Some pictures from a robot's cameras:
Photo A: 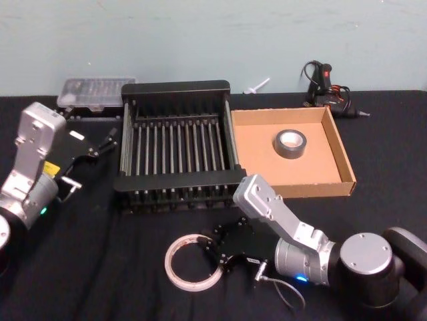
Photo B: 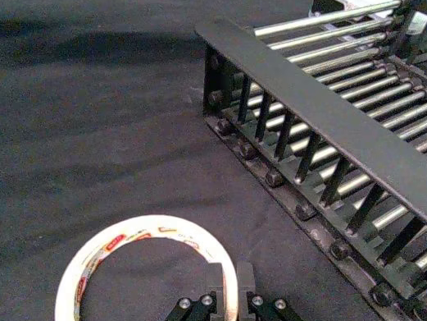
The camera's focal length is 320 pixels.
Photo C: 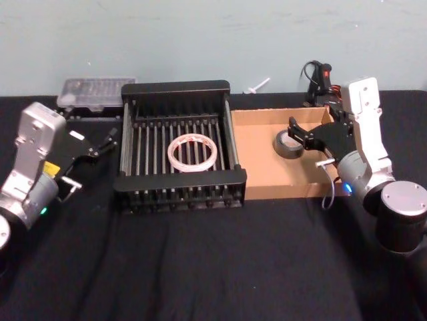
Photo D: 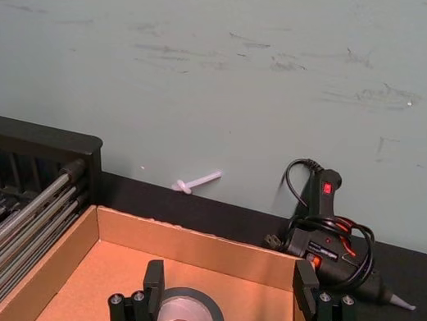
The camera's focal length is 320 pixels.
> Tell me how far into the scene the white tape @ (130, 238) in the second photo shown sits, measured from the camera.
approx. 194 mm
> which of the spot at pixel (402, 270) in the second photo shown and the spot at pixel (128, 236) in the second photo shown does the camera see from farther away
the spot at pixel (128, 236) in the second photo shown
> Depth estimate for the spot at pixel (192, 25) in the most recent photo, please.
approx. 312 mm
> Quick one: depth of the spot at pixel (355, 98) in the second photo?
approx. 308 mm
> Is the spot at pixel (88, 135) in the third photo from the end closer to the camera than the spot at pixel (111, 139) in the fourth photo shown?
yep
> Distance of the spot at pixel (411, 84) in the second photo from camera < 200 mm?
nope
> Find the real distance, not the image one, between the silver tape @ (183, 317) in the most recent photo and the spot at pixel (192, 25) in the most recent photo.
approx. 257 mm
